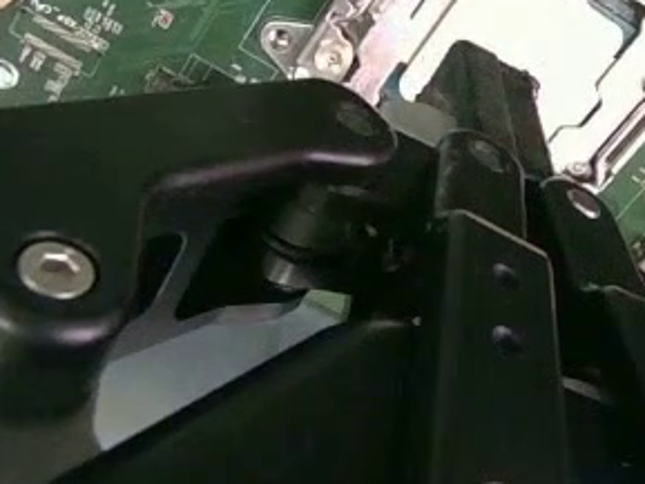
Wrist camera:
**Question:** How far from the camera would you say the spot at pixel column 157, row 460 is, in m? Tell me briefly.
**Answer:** Roughly 0.067 m.

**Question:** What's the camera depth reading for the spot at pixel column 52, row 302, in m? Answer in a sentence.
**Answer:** I'd estimate 0.071 m.

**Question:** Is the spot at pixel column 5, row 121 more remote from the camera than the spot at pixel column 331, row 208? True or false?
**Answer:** false

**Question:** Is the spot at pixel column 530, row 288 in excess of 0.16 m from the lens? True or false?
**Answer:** false

